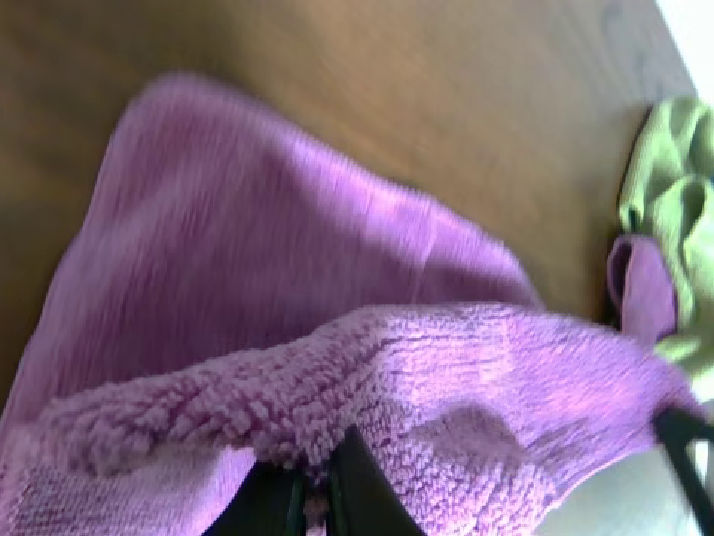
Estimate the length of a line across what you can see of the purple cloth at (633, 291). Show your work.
True size ≈ 5.2 cm
Edges: (612, 298), (672, 279)
Size in the image = √((672 − 612)² + (298 − 279)²) = 63 px
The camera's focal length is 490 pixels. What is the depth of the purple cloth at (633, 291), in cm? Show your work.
Depth = focal length × true size ÷ size in the image = 490 × 5.2 ÷ 63 = 40.4 cm
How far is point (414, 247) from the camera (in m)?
0.214
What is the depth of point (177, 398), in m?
0.088
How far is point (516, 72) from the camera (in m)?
0.284
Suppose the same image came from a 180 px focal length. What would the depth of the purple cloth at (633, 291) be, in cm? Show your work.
Depth = focal length × true size ÷ size in the image = 180 × 5.2 ÷ 63 = 14.9 cm
